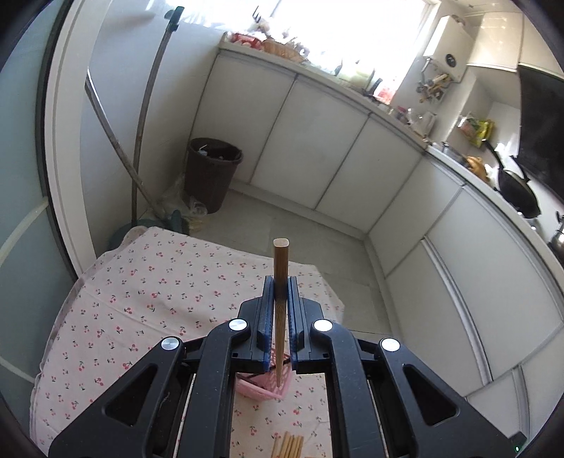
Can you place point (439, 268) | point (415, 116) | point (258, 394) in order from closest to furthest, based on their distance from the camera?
point (258, 394)
point (439, 268)
point (415, 116)

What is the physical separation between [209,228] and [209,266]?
0.511 metres

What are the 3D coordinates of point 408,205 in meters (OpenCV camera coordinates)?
(0.691, -0.133, 1.042)

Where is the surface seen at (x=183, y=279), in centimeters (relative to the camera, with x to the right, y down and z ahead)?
(-20.3, 10.2, 41.2)

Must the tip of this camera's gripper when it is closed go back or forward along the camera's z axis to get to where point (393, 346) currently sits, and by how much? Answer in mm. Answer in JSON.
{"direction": "back", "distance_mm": 72}

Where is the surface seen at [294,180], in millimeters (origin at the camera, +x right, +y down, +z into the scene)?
(69, -271, 1159)

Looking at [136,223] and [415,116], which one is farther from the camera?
[415,116]

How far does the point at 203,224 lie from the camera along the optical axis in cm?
94.1

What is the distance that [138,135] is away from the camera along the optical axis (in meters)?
0.433

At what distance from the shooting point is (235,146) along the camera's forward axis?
3.434 feet

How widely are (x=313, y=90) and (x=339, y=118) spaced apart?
0.612ft

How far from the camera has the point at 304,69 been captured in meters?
0.793

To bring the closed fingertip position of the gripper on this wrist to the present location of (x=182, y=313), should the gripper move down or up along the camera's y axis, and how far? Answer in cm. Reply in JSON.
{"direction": "down", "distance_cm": 12.0}

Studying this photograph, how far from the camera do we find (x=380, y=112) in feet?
2.897

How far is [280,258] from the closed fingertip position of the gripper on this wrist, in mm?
33

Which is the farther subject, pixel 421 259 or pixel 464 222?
pixel 421 259

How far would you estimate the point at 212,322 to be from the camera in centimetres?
36.9

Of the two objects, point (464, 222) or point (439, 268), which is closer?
point (464, 222)

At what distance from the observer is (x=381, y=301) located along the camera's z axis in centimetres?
104.1

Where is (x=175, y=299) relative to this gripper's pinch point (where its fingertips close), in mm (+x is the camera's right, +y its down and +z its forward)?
(-206, 99, 238)

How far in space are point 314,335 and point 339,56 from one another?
5.643 ft

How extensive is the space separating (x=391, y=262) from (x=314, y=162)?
66.3 centimetres

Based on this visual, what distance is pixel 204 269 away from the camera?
0.454m

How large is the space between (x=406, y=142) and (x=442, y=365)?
1074mm

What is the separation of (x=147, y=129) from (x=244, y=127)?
0.514m

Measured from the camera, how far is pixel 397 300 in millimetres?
896

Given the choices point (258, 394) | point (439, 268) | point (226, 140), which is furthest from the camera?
point (226, 140)
